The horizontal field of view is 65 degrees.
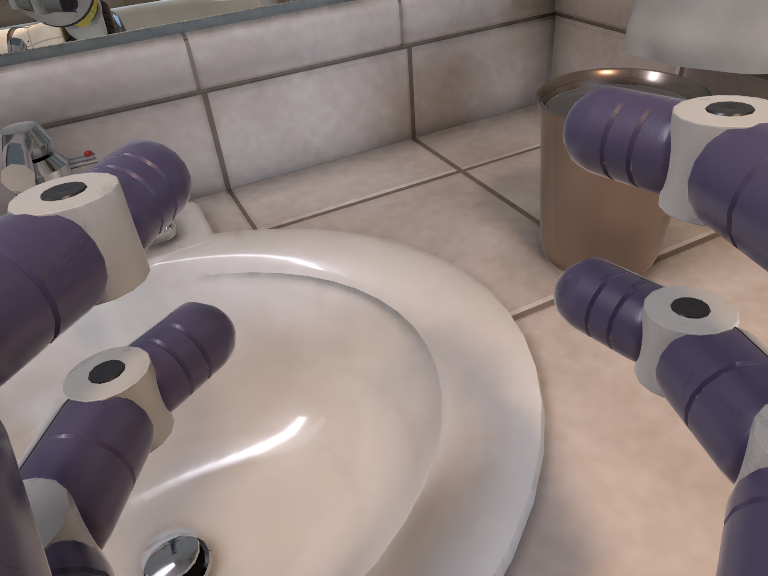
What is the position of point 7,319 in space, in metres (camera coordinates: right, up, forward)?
(-0.074, -0.006, 0.119)

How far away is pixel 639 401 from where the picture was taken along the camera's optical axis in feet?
1.11

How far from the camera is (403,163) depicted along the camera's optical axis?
1.982ft

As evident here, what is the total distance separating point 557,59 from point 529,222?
0.28 m

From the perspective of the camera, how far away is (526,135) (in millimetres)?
636

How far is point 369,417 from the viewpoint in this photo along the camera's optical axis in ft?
1.50

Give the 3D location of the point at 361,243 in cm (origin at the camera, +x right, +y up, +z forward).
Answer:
(-1.7, 3.4, 46.5)

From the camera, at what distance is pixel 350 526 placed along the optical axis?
0.42 metres

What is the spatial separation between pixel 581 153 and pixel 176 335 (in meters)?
0.14

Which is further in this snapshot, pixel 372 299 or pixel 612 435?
pixel 372 299

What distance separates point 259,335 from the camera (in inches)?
19.43

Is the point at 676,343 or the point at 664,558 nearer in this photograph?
the point at 676,343

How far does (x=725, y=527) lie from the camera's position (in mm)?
131

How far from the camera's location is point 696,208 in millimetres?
145

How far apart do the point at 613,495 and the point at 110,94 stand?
0.47 m

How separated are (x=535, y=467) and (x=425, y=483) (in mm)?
55

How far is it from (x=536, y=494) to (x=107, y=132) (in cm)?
44.2

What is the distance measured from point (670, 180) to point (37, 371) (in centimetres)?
45.4

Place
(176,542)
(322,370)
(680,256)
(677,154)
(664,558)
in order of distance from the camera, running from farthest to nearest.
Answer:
(322,370) → (680,256) → (176,542) → (664,558) → (677,154)

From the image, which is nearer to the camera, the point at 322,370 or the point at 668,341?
the point at 668,341

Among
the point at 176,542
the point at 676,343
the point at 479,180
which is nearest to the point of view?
the point at 676,343

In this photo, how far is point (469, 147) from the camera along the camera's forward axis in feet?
2.04

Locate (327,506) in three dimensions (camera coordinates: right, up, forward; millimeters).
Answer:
(-41, -158, 439)
